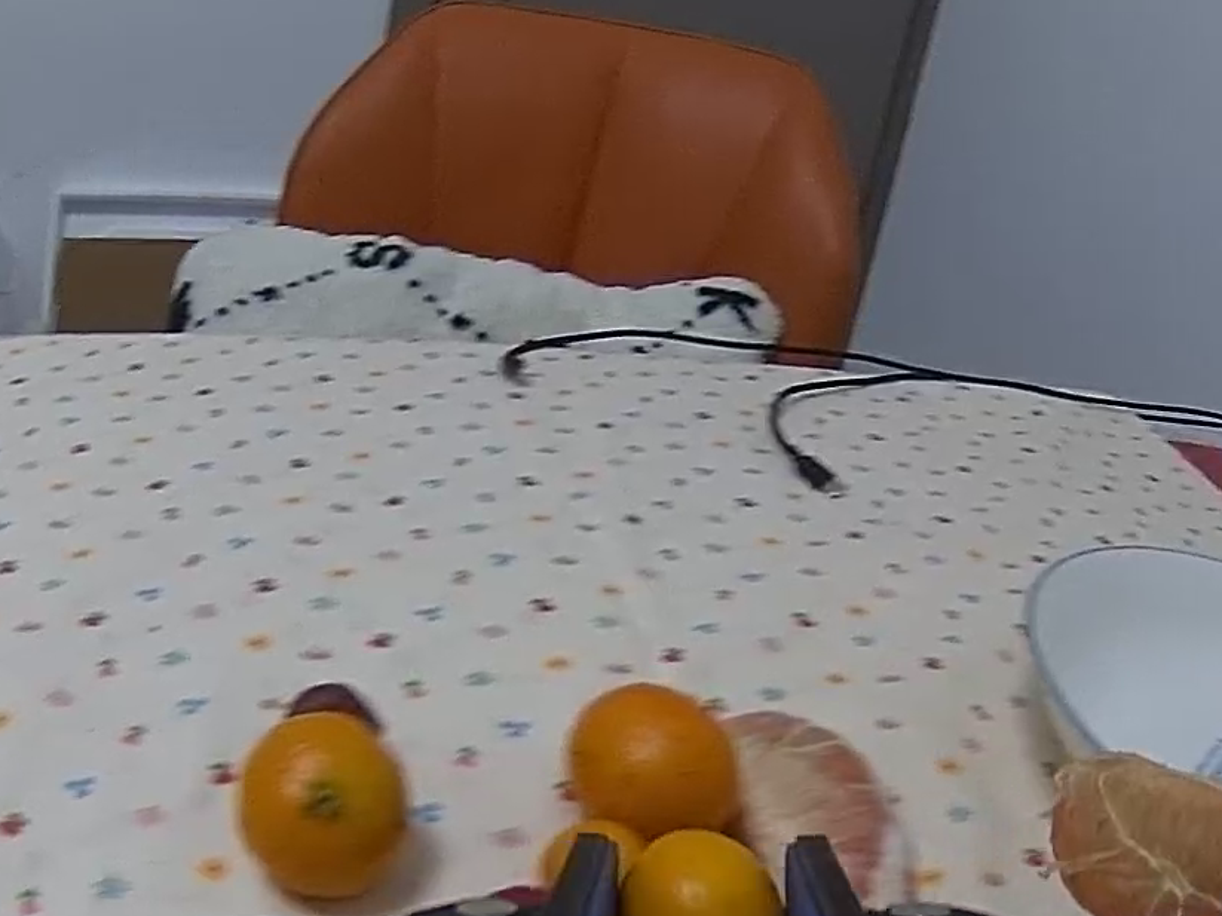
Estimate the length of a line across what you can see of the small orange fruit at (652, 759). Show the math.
Real size ~ 3.8 cm
Opposite edges: (569, 773), (730, 747)
Size in pixels = sqrt((730 - 569)**2 + (773 - 747)**2) = 163 px
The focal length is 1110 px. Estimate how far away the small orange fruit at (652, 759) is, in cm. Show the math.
Distance from the camera = focal length * real size / size in pixels = 1110 * 3.8 / 163 = 25.9 cm
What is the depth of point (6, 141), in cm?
132.8
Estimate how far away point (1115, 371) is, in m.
1.345
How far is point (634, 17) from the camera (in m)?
1.561
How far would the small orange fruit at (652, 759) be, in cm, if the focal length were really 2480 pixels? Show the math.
Distance from the camera = focal length * real size / size in pixels = 2480 * 3.8 / 163 = 57.8 cm
